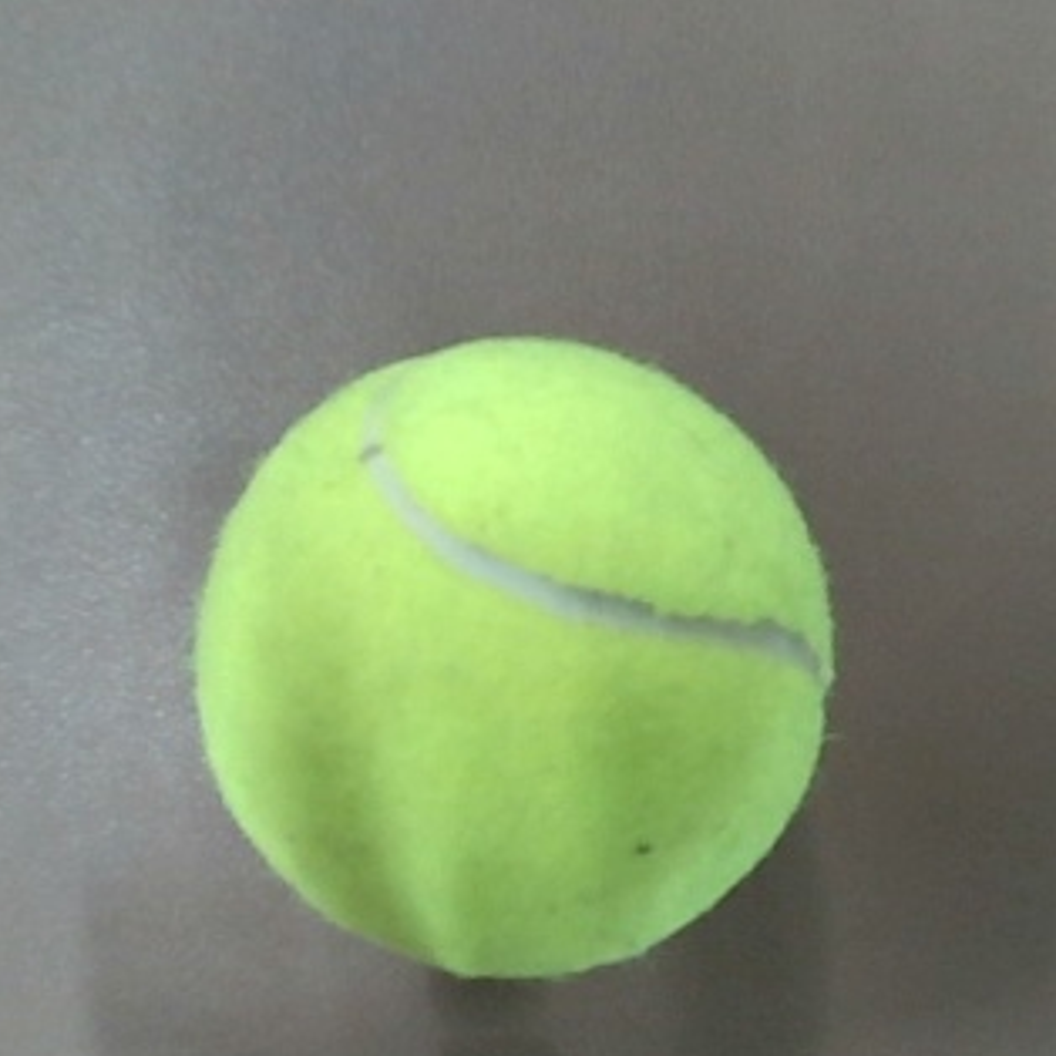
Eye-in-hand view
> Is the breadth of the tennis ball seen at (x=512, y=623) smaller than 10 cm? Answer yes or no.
Yes.
